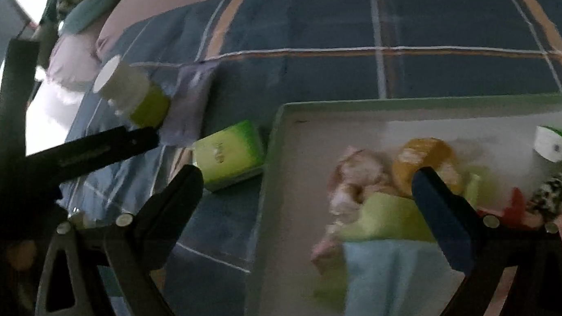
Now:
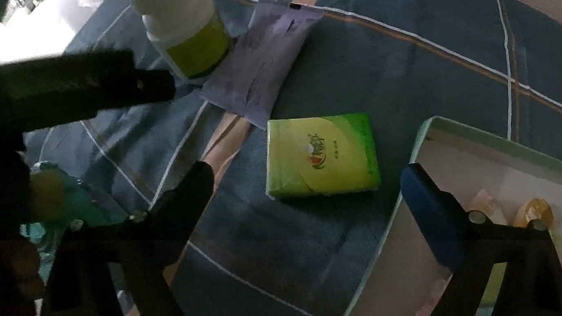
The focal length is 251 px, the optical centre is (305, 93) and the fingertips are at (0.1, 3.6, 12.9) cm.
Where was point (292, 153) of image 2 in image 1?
[207, 158]
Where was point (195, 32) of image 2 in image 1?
[139, 103]
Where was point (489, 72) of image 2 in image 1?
[356, 51]
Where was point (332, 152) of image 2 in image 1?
[227, 149]
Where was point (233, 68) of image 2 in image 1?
[173, 118]
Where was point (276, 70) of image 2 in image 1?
[194, 111]
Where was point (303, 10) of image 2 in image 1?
[208, 62]
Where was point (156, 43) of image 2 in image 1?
[122, 115]
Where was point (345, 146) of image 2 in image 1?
[234, 143]
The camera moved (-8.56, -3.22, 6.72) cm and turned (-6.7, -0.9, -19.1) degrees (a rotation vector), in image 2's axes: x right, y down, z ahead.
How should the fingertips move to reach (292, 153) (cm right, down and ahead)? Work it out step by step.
Match in image 1: (207, 158)
Lens distortion: too large to triangulate
Estimated depth ≈ 14.0 cm
Right of the camera = (x − centre x) × depth / focal length = (292 − 305) × 14.0 / 251 = -0.7 cm
Down from the camera = (y − centre y) × depth / focal length = (153 − 93) × 14.0 / 251 = 3.3 cm
Offset = (right, down, depth) − fingertips = (-0.7, 3.3, 14.0) − (0.1, 3.6, 12.9) = (-0.8, -0.3, 1.1) cm
Between the fingers? maybe
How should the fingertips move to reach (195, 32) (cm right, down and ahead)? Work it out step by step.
Match in image 1: (139, 103)
Lens distortion: too large to triangulate
Estimated depth ≈ 16.3 cm
Right of the camera ≈ -7.8 cm
Down from the camera ≈ -4.3 cm
Offset = (right, down, depth) − fingertips = (-7.8, -4.3, 16.3) − (0.1, 3.6, 12.9) = (-7.9, -7.9, 3.4) cm
Between the fingers? no
